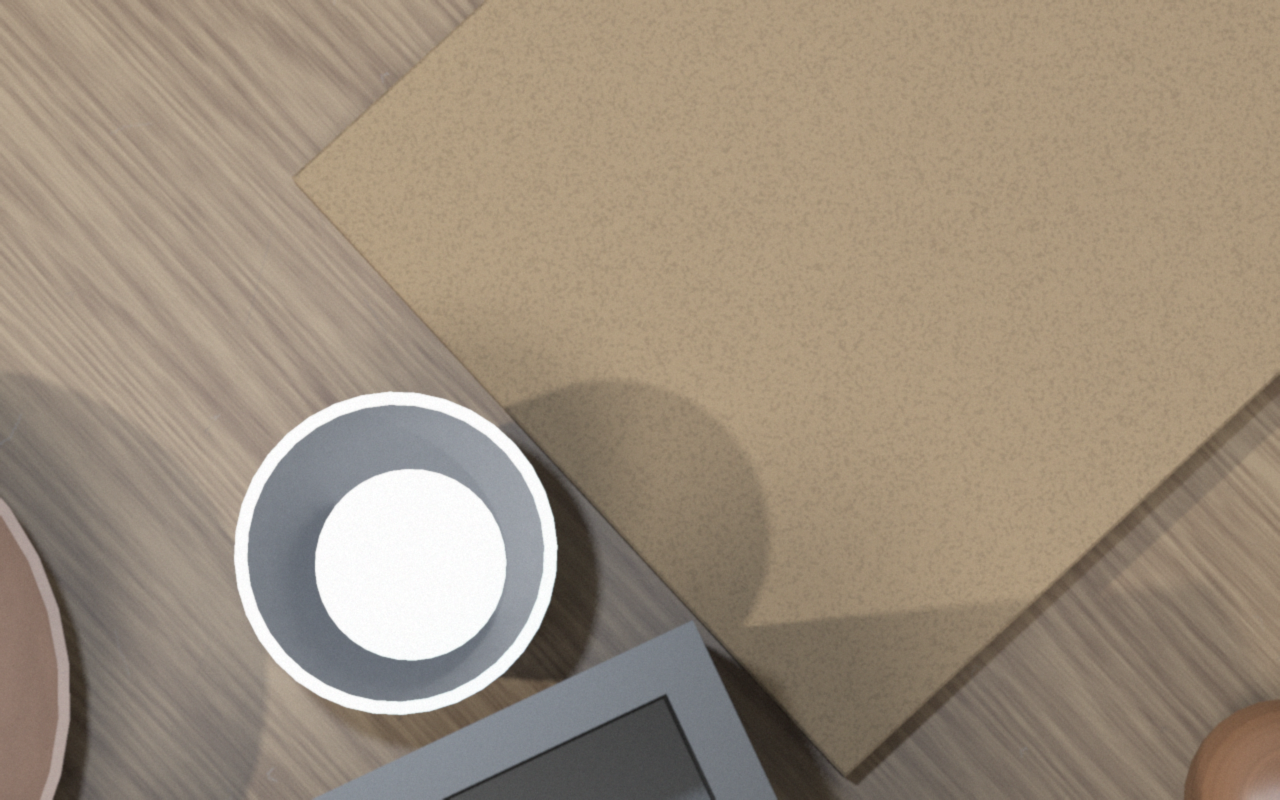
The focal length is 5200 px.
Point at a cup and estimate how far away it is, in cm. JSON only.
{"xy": [395, 553], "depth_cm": 145.5}
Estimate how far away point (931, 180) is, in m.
1.44
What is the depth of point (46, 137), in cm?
146.7
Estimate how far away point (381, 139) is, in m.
1.44
